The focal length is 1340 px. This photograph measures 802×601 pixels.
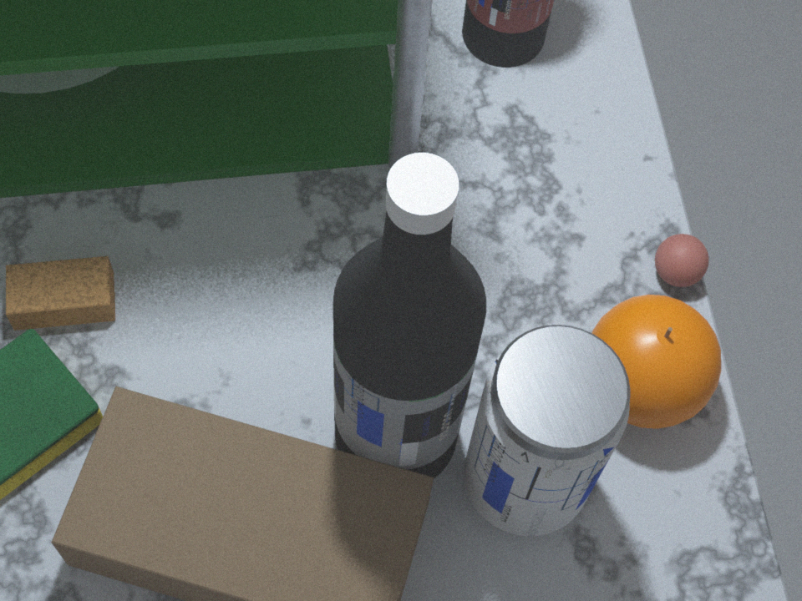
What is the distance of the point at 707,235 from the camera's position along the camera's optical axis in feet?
5.892

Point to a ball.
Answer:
(682, 260)

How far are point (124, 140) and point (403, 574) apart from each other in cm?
35.5

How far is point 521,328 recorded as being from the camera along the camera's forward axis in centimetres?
86.4

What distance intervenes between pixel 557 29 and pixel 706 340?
0.951ft

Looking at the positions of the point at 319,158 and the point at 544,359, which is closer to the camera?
the point at 544,359

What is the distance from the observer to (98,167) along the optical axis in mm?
888

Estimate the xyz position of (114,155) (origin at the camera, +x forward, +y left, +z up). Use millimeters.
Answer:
(892, 190, 96)

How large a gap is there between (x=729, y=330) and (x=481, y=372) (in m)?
0.963

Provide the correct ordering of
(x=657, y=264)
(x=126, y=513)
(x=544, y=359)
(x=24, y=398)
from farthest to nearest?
(x=657, y=264) > (x=24, y=398) > (x=126, y=513) > (x=544, y=359)

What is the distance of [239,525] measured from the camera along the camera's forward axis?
748 mm

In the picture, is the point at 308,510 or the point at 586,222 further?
the point at 586,222

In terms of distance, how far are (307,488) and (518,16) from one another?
0.353 m

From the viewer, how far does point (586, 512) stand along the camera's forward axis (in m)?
0.812

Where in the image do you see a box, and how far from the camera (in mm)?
[236,510], 751 mm

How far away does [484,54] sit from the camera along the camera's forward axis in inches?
37.18

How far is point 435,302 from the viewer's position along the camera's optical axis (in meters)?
0.619

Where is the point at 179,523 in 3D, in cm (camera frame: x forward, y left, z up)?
(74.7, 12.3, -12.4)

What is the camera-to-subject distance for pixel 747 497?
82.0cm
